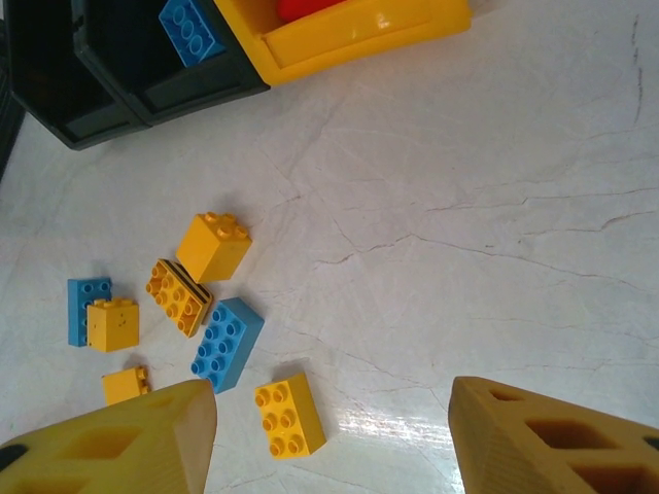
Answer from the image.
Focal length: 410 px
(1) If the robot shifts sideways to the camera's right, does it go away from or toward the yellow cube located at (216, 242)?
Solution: Away from.
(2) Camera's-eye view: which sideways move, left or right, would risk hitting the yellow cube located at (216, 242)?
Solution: Left.
